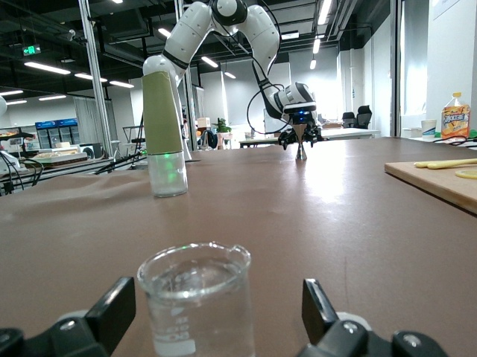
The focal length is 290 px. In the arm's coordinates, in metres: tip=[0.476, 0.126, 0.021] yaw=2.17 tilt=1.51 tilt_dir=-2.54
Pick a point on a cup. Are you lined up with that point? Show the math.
Cup: at (194, 282)
Going straight down, the gripper lands at: (221, 286)
Gap right in the picture ≈ -0.019 m
Gap up in the picture ≈ 0.019 m
Picture right, in the arm's axes = (cos(yaw), sin(yaw)) = (cos(2.17), sin(2.17)) = (-0.564, 0.826)
Picture up, in the arm's axes = (-sin(yaw), cos(yaw)) = (-0.826, -0.564)
Move = gap right × picture right + gap up × picture up = -0.019 × (-0.564, 0.826) + 0.019 × (-0.826, -0.564) = (-0.005, -0.026) m
Target = tip + move = (0.476, 0.126) + (-0.005, -0.026) = (0.471, 0.100) m
Distance to move = √((-0.005)² + (-0.026)²) = 0.026 m
Lined up (within 0.02 m)? 0.026 ≥ 0.02, so no
